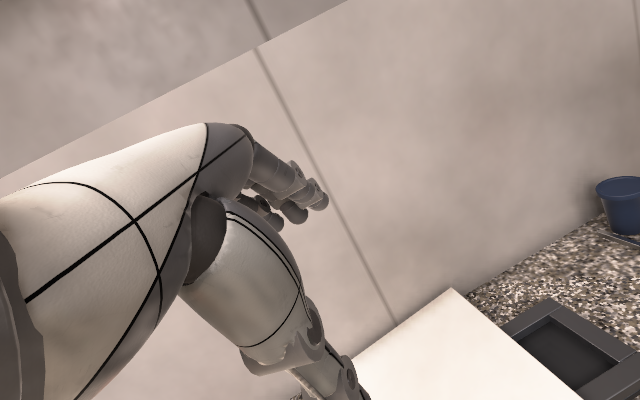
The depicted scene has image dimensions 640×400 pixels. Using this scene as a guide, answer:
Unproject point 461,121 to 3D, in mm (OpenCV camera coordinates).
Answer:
(233, -129, 535)

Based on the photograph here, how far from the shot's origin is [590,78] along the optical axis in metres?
0.565

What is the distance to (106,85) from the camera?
555 mm

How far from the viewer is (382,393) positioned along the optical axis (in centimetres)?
51.5

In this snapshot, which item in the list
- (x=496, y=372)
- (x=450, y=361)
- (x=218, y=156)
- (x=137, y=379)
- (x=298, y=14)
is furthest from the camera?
(x=298, y=14)

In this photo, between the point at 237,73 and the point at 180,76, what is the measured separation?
0.623ft

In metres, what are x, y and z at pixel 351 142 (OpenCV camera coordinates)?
(0.049, -0.089, 0.505)

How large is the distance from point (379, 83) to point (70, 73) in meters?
0.507

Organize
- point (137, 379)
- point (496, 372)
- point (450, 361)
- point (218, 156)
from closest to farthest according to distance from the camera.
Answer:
point (218, 156) → point (496, 372) → point (450, 361) → point (137, 379)

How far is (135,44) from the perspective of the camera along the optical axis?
21.58 inches

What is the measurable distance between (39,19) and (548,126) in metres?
0.860

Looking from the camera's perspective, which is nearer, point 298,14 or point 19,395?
point 19,395

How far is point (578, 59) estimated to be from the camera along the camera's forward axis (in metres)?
0.551

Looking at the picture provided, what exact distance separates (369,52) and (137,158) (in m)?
0.462

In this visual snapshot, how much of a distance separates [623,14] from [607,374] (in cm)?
56.8

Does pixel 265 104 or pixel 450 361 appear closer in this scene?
pixel 265 104

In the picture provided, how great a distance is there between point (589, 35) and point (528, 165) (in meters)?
0.230

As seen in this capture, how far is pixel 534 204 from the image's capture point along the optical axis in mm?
609

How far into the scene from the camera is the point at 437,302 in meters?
0.600

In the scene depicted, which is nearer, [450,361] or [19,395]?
[19,395]

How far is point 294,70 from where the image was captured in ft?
1.512

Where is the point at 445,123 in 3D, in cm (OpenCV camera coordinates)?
(20.4, -12.5, 53.0)

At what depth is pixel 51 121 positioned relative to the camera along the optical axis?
1.808 ft
